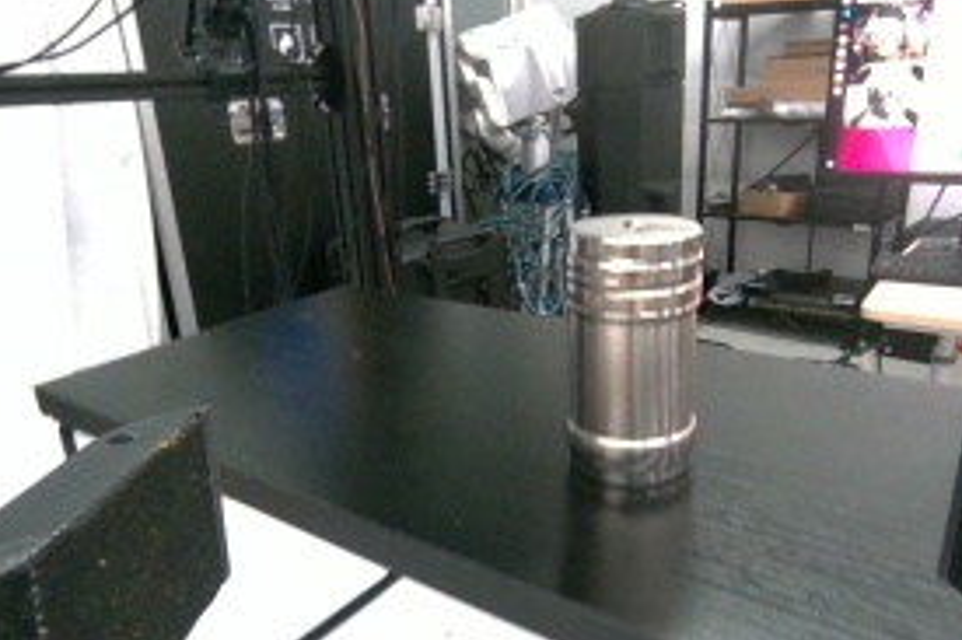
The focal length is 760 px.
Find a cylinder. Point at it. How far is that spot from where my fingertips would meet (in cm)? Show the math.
Where the fingertips would meet: pixel (570, 434), depth ≈ 11.2 cm
Cylinder: pixel (638, 250), depth ≈ 21.2 cm
Ahead = object depth − fingertip depth = 21.2 − 11.2 = 10.0 cm
Right of the fingertips ≈ 2.7 cm
Down from the fingertips ≈ -4.5 cm
Distance = √(ahead² + right² + down²) = √(10.0² + 2.7² + (-4.5)²) = 11.3 cm
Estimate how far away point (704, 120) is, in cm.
288.6
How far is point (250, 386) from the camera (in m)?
0.337
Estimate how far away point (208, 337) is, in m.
0.405
